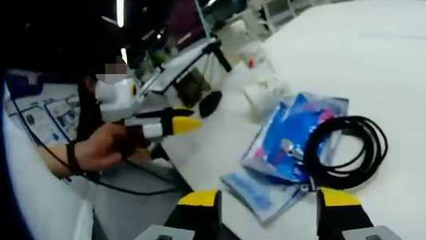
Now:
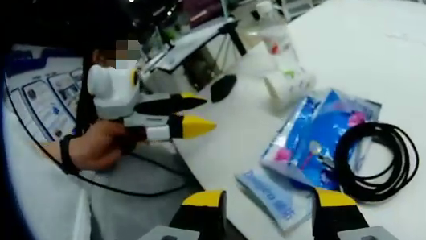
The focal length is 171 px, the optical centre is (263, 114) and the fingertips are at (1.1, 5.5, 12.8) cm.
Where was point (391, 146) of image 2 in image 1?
[361, 135]
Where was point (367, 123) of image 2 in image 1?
[337, 118]
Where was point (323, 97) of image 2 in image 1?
[293, 100]
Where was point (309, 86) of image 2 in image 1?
[282, 93]
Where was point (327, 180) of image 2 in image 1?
[299, 173]
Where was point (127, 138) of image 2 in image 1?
[126, 141]
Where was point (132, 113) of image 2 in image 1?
[131, 116]
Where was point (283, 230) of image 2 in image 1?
[262, 221]
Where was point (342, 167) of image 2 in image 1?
[312, 160]
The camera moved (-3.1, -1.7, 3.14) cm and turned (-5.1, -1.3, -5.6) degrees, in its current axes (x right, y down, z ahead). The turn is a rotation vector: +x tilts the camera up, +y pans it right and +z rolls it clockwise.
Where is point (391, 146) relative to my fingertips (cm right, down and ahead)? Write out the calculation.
In image 1: (361, 135)
Lens distortion: too large to triangulate
Depth by eye ≈ 17.7 cm
Right of the camera ≈ 16.8 cm
Down from the camera ≈ 4.2 cm
From the fingertips = (right, down, depth) - fingertips = (16.8, 4.2, 17.7) - (1.1, 5.5, 12.8) = (15.7, -1.3, 4.9) cm
Between the fingers? no
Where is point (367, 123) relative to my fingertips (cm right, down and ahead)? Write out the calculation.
In image 1: (337, 118)
Lens distortion: too large to triangulate
Depth by eye ≈ 20.4 cm
Right of the camera ≈ 14.3 cm
Down from the camera ≈ 1.2 cm
From the fingertips = (right, down, depth) - fingertips = (14.3, 1.2, 20.4) - (1.1, 5.5, 12.8) = (13.2, -4.3, 7.6) cm
Between the fingers? no
